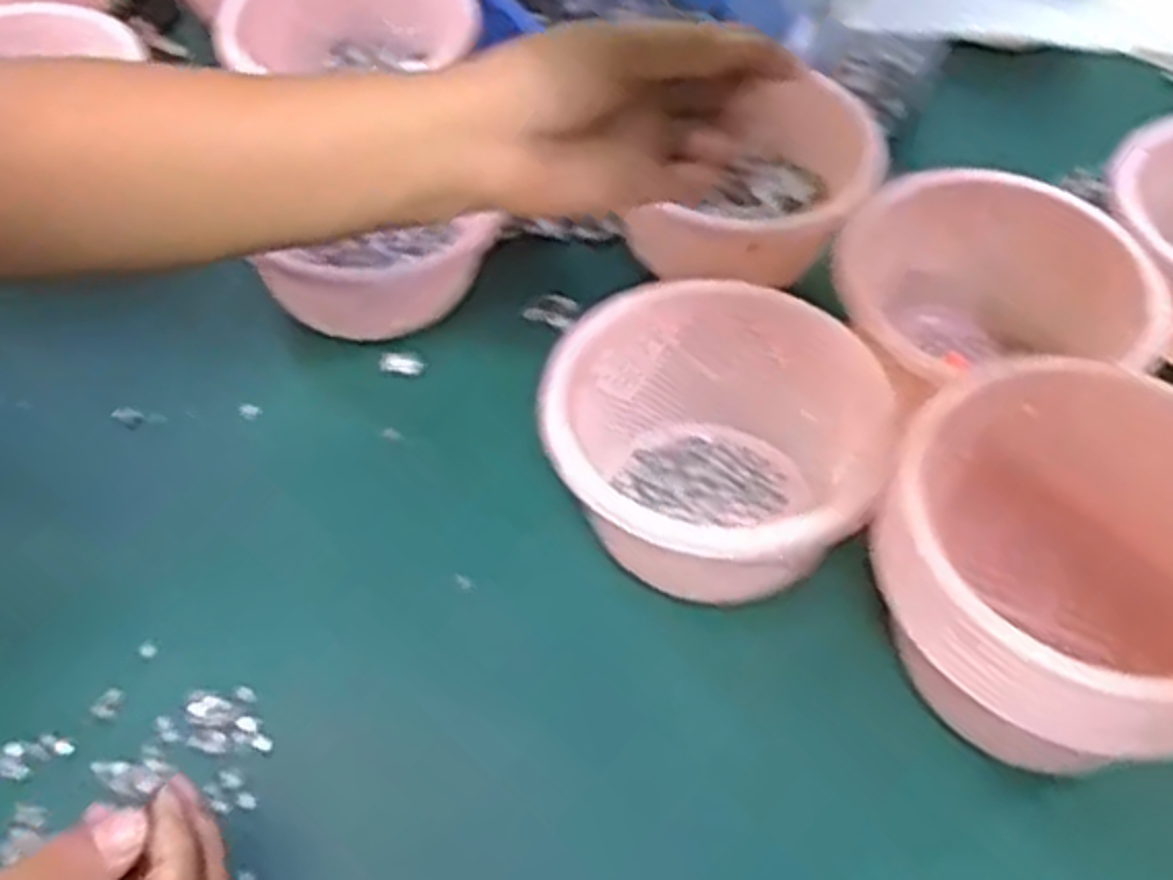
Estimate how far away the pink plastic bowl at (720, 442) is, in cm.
59.4
